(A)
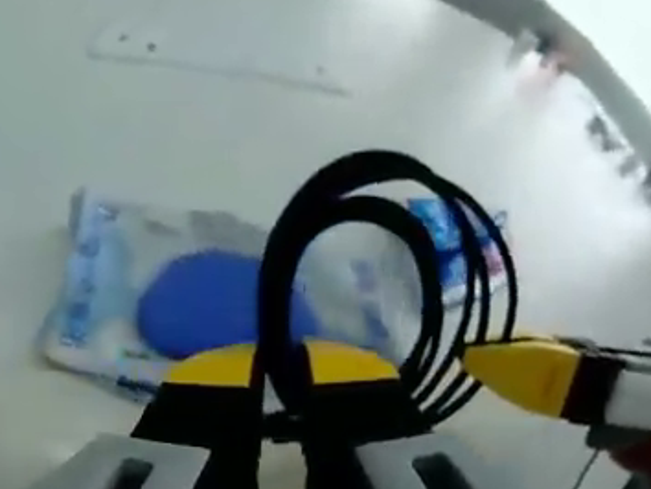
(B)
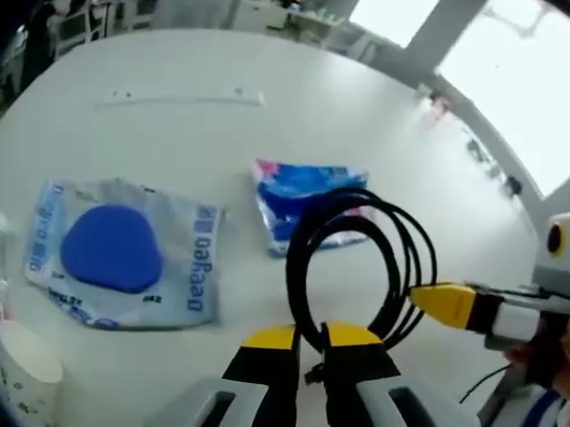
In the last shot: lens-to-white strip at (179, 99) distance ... 30.3 centimetres.
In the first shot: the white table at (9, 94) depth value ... 22.9 centimetres.
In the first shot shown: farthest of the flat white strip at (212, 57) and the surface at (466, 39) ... The surface at (466, 39).
